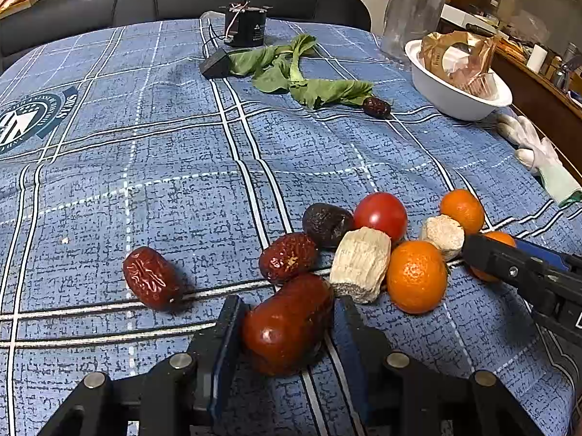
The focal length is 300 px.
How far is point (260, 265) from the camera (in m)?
0.135
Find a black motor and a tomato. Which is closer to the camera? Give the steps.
Black motor: pixel (245, 27), depth ≈ 33.0 cm
Tomato: pixel (381, 215), depth ≈ 14.5 cm
Depths: 14.5 < 33.0
Answer: tomato
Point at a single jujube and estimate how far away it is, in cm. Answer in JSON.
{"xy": [377, 107], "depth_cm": 25.5}
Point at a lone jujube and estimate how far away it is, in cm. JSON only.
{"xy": [151, 278], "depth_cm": 11.3}
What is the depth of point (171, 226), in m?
0.150
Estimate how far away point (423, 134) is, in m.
0.261
